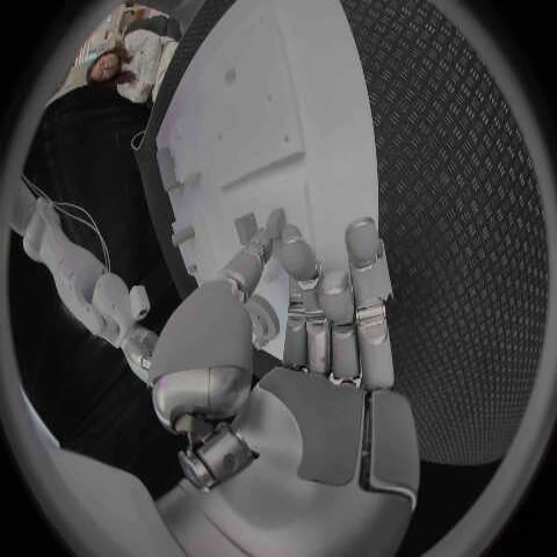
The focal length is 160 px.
Input: Report the depth value at pixel (377, 200).
Output: 9.1 centimetres
Input: Report the depth value at pixel (182, 237).
Output: 21.3 centimetres
Input: Report the depth value at pixel (419, 251).
Output: 8.4 centimetres
